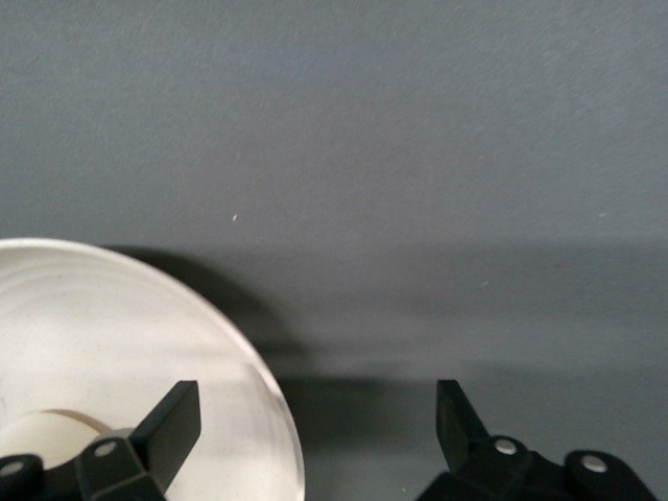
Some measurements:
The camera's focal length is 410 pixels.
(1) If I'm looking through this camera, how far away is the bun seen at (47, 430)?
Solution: 19.0 cm, roughly.
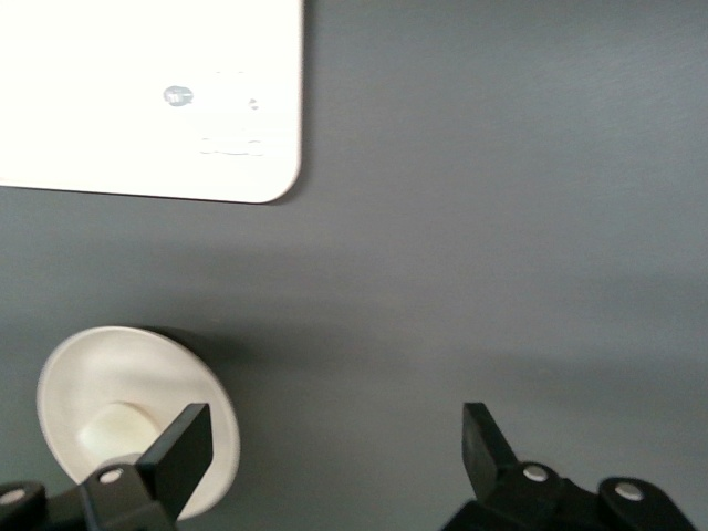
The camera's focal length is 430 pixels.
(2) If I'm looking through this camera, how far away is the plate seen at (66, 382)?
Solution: 40.3 cm, roughly.
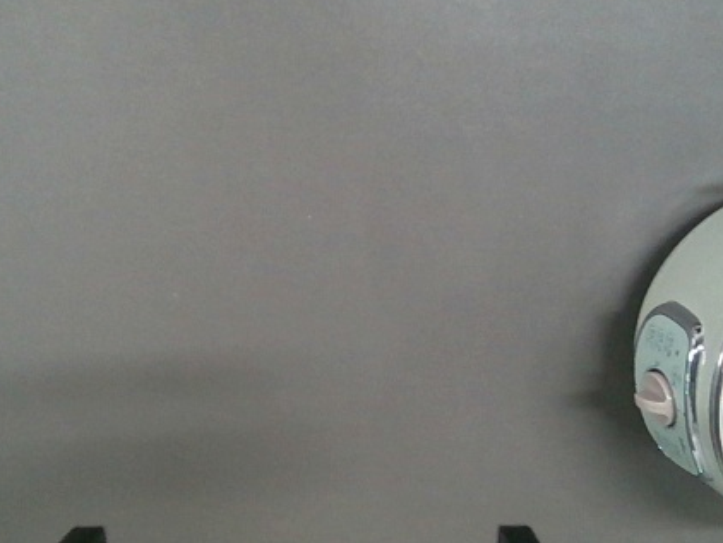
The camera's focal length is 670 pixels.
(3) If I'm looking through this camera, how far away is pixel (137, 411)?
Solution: 54.2 cm, roughly.
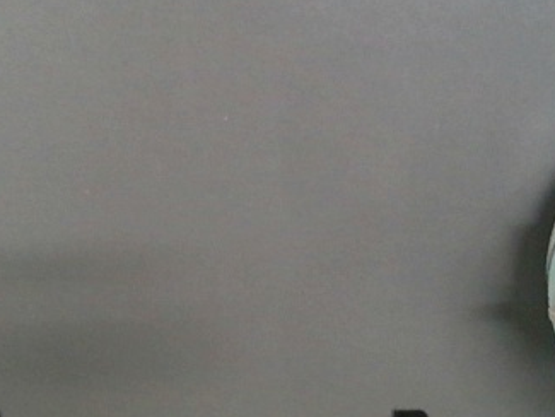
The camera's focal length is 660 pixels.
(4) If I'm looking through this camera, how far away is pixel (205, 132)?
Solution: 50.9 cm, roughly.
